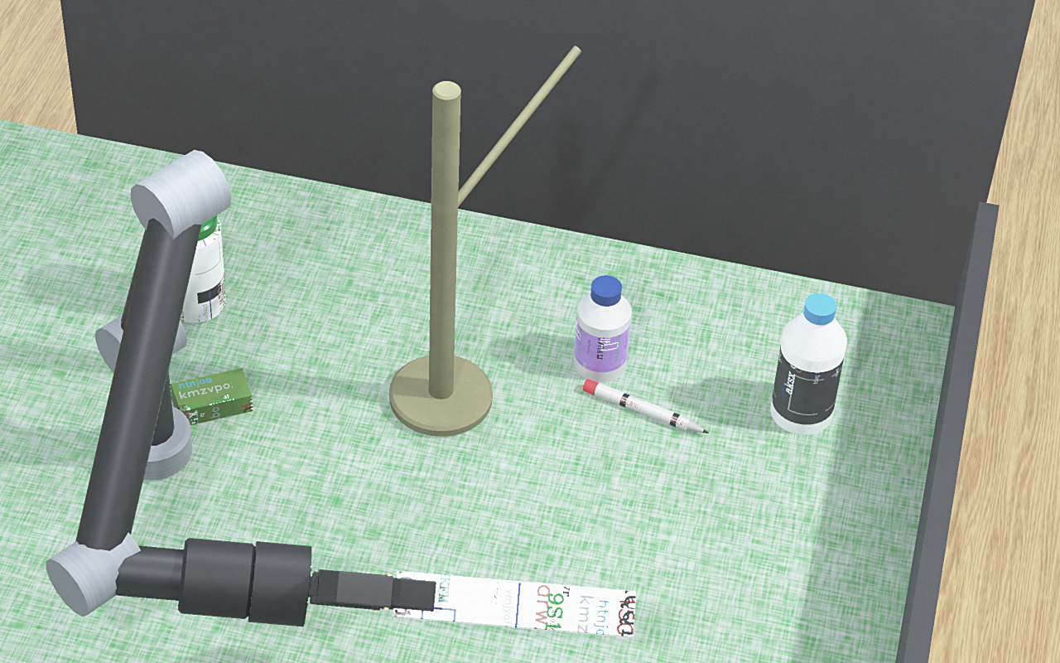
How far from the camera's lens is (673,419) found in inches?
93.09

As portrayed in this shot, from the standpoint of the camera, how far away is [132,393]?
1.984 meters

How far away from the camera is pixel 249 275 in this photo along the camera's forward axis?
249.4cm

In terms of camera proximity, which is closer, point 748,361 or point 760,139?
point 748,361

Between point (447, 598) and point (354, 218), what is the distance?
639mm

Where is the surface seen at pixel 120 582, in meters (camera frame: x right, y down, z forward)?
(-0.337, 0.206, 1.991)

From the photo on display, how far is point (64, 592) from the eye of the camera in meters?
2.003

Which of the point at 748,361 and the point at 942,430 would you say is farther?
the point at 748,361

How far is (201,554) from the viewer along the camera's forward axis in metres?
1.997

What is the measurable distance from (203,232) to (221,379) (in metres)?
0.144

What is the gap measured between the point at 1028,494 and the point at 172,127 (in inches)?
52.91

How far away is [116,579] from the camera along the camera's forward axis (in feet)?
6.530

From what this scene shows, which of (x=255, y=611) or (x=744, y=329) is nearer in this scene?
(x=255, y=611)

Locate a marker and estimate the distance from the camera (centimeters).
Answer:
(641,406), 237.4 centimeters

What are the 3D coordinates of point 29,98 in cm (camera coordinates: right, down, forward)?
(-82.0, -38.2, 396.7)

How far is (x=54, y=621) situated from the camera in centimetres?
218.2

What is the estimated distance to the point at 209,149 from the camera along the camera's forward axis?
297.9 cm

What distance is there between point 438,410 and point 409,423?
3.1 centimetres
